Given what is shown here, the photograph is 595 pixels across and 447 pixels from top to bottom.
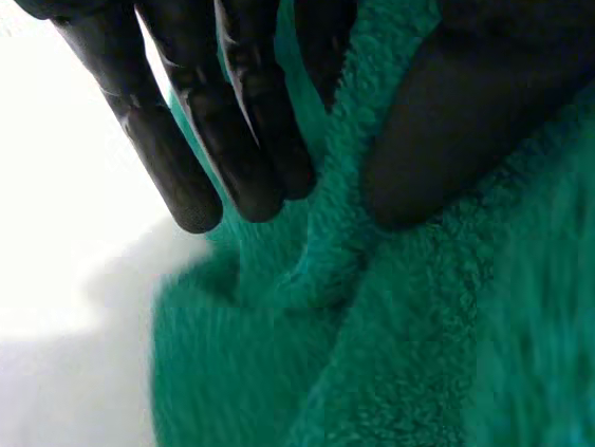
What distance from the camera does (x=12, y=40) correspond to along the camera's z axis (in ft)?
1.79

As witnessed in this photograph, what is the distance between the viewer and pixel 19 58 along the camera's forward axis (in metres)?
0.56

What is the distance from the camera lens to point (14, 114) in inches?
19.50

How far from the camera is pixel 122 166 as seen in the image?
0.40m

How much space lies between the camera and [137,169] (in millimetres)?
407
